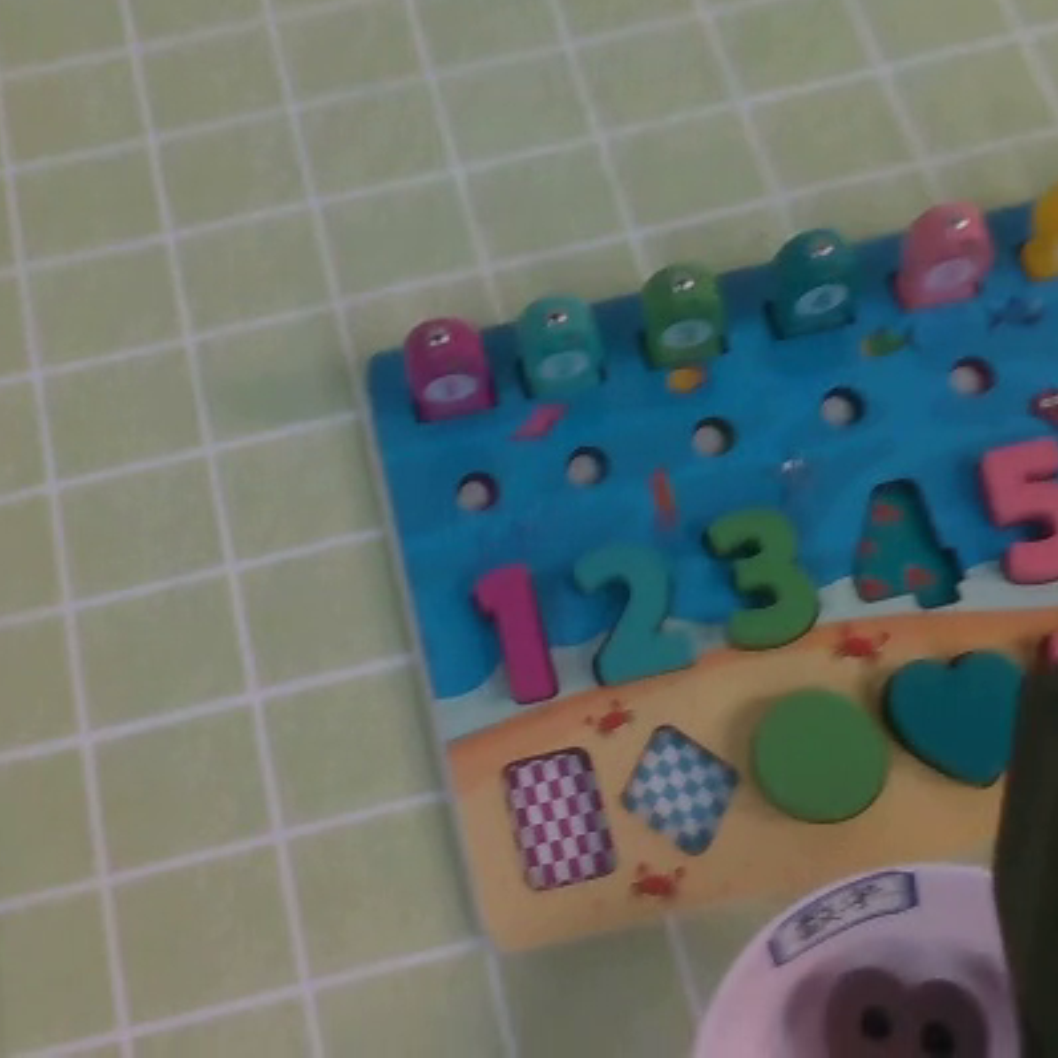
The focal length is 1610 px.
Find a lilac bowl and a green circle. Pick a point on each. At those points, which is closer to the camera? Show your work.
Lilac bowl: pixel (745, 1014), depth ≈ 38.9 cm
Green circle: pixel (822, 758), depth ≈ 43.7 cm
Compare the depths: 38.9 < 43.7
Answer: lilac bowl
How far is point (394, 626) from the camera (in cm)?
47.7
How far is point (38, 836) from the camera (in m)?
0.458
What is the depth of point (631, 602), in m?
0.461
